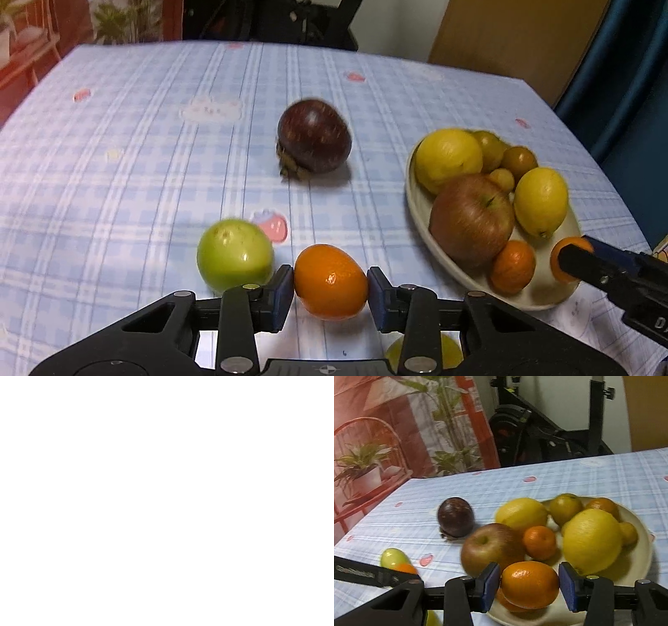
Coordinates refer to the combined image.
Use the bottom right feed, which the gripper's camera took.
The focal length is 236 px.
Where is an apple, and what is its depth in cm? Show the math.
Position in the image: (492, 548)
Edges: (460, 557), (521, 539)
Size in the image = sqrt((521 - 460)**2 + (557 - 539)**2) = 64 px
True size ~ 6.3 cm
Depth = focal length * true size / size in the image = 236 * 6.3 / 64 = 23.2 cm
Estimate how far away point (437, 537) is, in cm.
36.4
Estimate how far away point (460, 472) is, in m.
1.168
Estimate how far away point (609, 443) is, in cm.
119.4
